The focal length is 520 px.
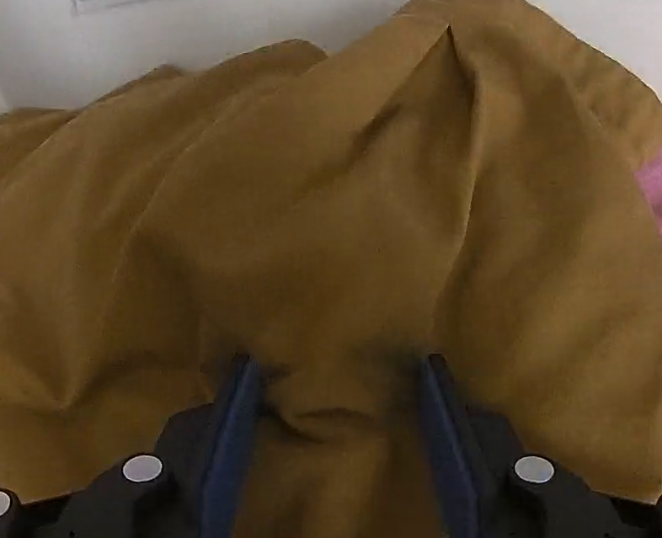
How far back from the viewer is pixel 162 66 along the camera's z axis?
1.448ft

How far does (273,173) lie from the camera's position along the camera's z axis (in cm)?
13.3

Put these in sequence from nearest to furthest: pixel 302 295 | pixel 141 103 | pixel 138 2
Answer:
pixel 302 295
pixel 141 103
pixel 138 2

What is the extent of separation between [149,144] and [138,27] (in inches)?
12.77

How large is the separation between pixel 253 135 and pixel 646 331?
10.9cm

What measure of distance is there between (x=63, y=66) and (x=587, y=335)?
752 millimetres

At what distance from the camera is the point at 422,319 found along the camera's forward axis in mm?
111

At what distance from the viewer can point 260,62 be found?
0.237 meters

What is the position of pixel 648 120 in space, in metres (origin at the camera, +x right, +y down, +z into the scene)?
(0.111, -0.050, 0.150)

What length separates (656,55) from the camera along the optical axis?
0.175 m

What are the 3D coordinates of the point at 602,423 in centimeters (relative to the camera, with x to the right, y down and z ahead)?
(5.3, 3.1, 8.9)

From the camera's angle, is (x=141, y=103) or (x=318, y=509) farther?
(x=141, y=103)

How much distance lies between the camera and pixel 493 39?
0.146 metres

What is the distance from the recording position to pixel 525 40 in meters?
0.143

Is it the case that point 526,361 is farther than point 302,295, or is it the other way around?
point 302,295

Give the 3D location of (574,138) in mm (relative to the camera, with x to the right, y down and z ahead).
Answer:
(62, -33, 119)

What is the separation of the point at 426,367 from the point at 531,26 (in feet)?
0.416

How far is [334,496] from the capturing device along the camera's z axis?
0.098 m

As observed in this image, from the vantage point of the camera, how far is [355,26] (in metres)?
0.277

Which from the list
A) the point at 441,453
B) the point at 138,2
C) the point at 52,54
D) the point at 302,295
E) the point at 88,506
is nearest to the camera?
the point at 88,506

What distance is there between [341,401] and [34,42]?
0.816 metres

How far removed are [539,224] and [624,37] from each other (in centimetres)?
13.8

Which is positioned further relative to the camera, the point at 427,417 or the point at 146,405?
the point at 146,405
